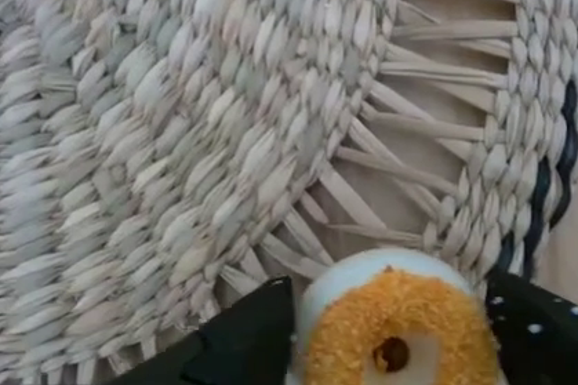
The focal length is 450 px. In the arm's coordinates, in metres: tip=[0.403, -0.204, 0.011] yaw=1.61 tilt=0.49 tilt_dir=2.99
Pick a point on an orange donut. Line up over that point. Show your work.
Orange donut: at (393, 355)
Where the gripper would land: (387, 286)
Error right in the picture ≈ -0.001 m
Error up in the picture ≈ -0.014 m
Picture right, in the arm's axes = (cos(yaw), sin(yaw)) = (cos(1.61), sin(1.61)) = (-0.039, 0.999)
Picture up, in the arm's axes = (-sin(yaw), cos(yaw)) = (-0.999, -0.039)
Move = error right · picture right + error up · picture up = -0.001 · (-0.039, 0.999) + (-0.014) · (-0.999, -0.039) = (0.014, 0.000) m
New position = tip + move = (0.403, -0.204) + (0.014, 0.000) = (0.417, -0.204) m
Distance to move = √(0.014² + 0.000²) = 0.014 m
Lined up already (within 0.02 m)? 0.014 < 0.02, so yes
